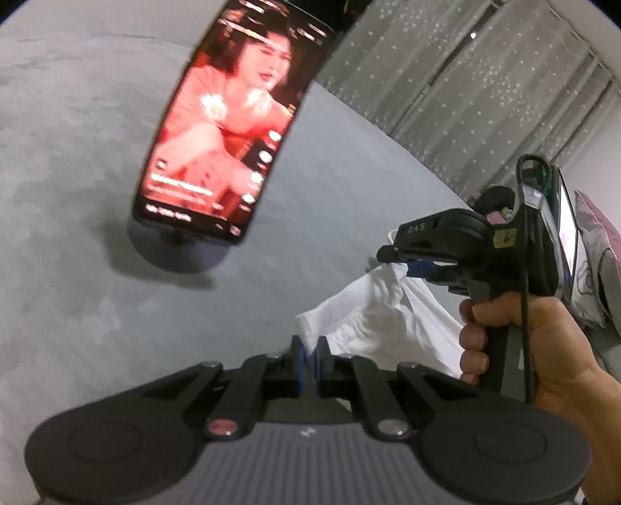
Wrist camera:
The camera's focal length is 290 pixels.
**Question:** From this vantage point, how far off is point (70, 324)?
**Answer:** 11.7 centimetres

**Question:** From this vantage point, how far off is the white garment @ (373, 315)?
**Answer:** 23.5 centimetres

**Question:** From this vantage point, how far off is point (91, 247)?
**Answer:** 15.3 centimetres

**Question:** From this vantage point, how far off is point (340, 198)?
**Answer:** 41.3 centimetres

